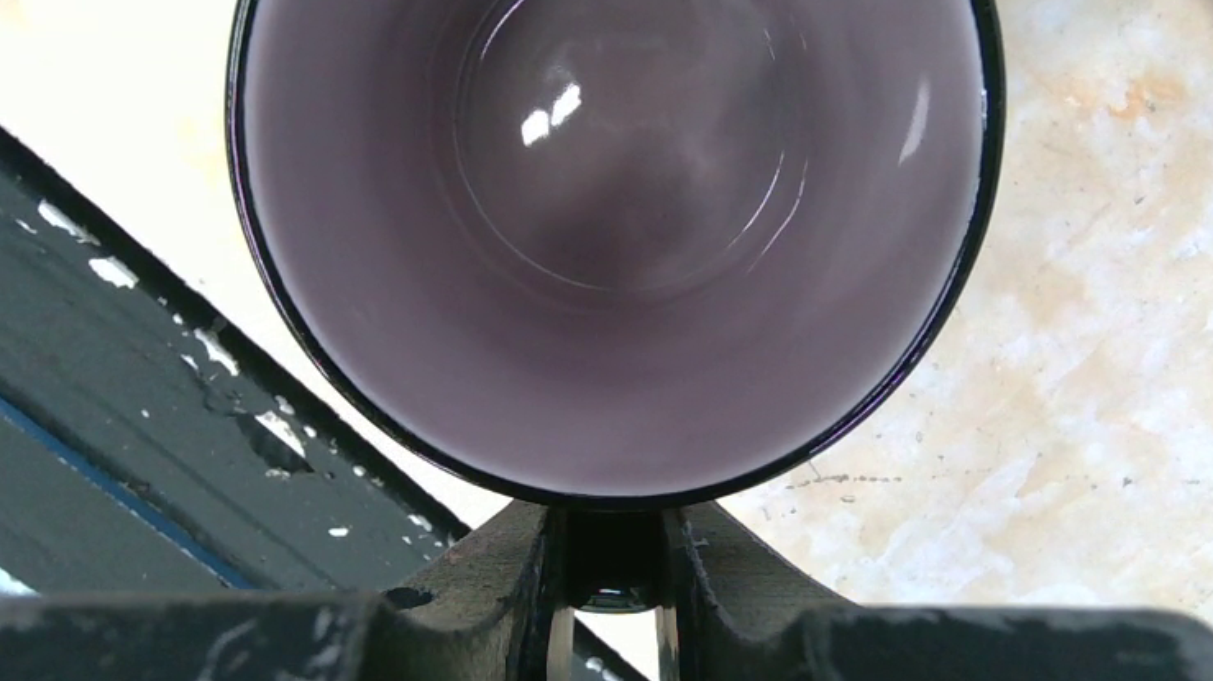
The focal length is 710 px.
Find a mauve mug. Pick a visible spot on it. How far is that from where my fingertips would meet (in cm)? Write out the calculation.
Where the fingertips would meet: pixel (618, 455), depth: about 14.9 cm
Mauve mug: pixel (619, 173), depth: about 14.8 cm
Forward = object depth - fingertip depth = 14.8 - 14.9 = -0.1 cm
Right of the fingertips: about 0.0 cm
Down from the fingertips: about -5.9 cm
Straight-line distance = sqrt(forward^2 + right^2 + down^2) = sqrt((-0.1)^2 + 0.0^2 + (-5.9)^2) = 5.9 cm
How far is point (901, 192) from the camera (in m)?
0.101
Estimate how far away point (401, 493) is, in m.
0.212
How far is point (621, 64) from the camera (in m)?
0.145
